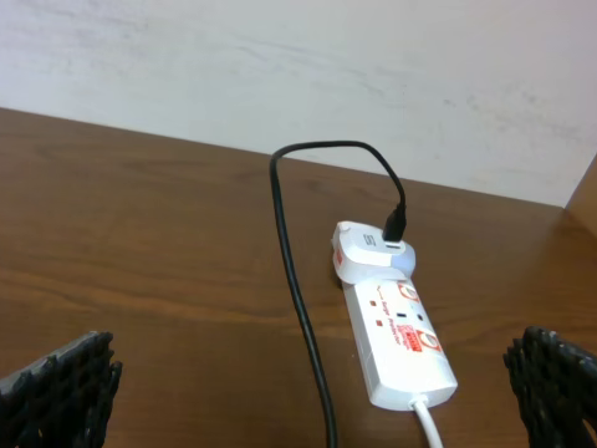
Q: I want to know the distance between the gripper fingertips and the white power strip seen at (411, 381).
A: 21.5 cm.
